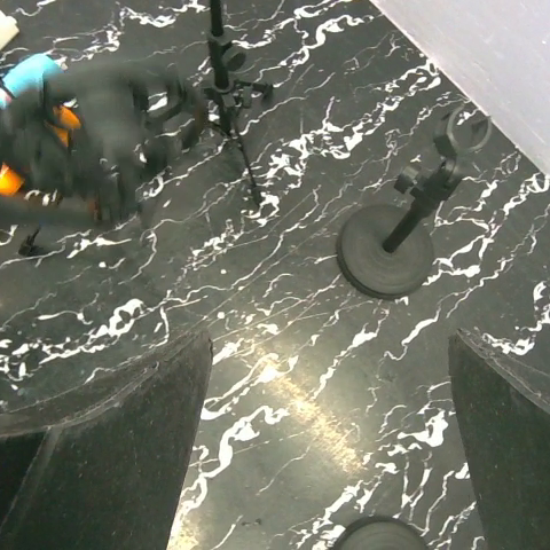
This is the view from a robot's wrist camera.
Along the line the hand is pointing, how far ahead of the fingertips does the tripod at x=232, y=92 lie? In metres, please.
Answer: 0.358 m.
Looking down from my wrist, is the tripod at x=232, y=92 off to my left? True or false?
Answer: True.
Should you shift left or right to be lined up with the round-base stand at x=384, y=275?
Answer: Right.
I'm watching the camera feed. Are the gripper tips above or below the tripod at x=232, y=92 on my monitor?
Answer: Below.
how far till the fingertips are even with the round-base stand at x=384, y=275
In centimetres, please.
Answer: 25.2 cm.
